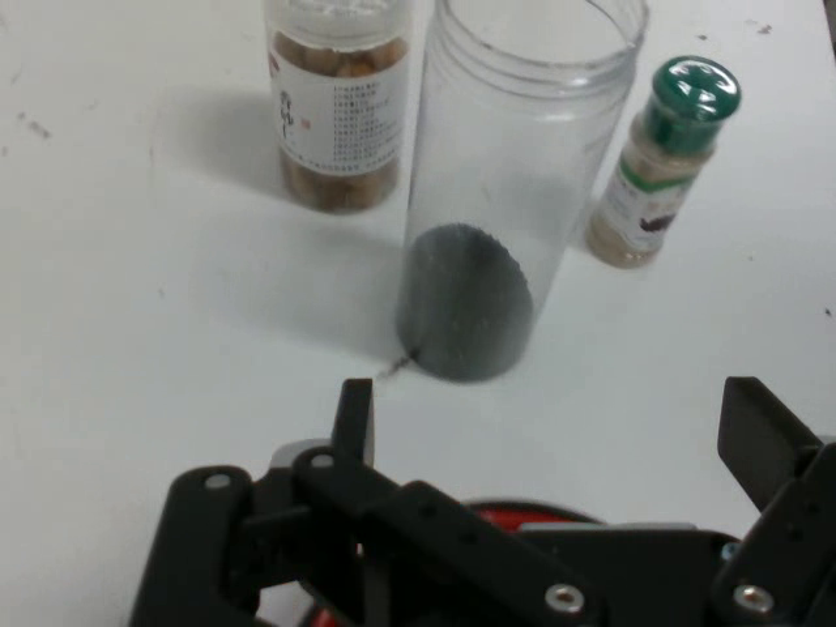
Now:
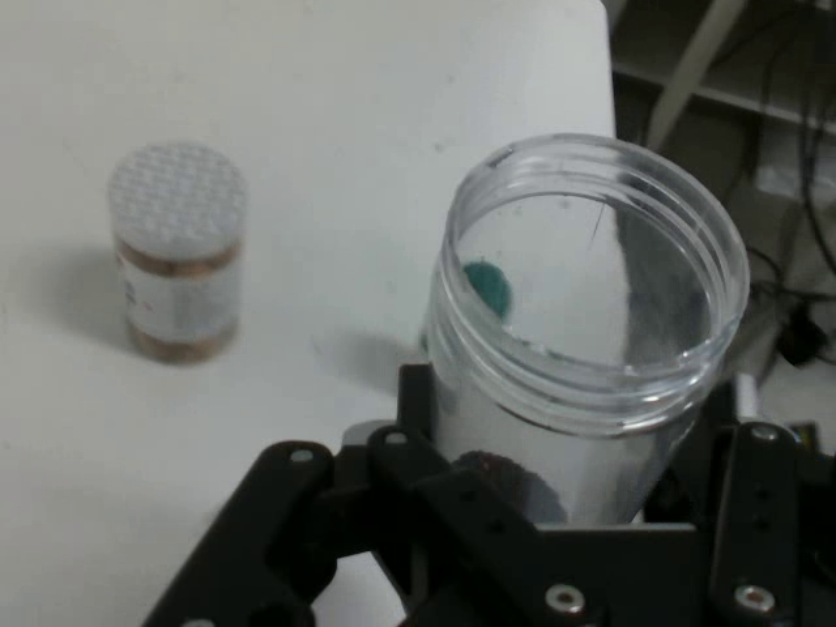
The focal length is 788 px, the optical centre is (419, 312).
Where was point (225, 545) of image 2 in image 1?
on the gripper
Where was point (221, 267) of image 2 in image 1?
[387, 67]
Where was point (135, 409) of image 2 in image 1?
[293, 257]
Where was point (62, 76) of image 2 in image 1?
out of view
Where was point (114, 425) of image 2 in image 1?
[271, 272]
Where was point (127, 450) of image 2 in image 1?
[286, 297]
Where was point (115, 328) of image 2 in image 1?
[268, 175]
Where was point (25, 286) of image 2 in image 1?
[172, 134]
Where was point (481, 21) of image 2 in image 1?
out of view
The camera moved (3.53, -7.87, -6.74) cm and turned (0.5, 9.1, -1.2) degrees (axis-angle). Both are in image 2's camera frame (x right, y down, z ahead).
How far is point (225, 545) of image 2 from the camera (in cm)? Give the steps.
Same point in image 1: it moves with the camera, so can't triangulate
Depth by eye ≈ 11.2 cm
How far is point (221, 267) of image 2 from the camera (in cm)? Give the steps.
Same point in image 1: (387, 67)
Lens distortion: small
With the camera's turn undone = (387, 67) rotated by (-0.5, -9.1, 1.2) degrees = (265, 68)
Shift in y = 68 - 267 = -199 px
Pixels from centre = 68 - 312 = -244 px
Depth = (focal length · move down - pixels from centre · move ahead) / shift = (788 · (-7.87) - (-244) · (-6.74)) / (-199) = (-6201.56 - 1644.56) / (-199) = -7846.12 / (-199) = 39.4 cm
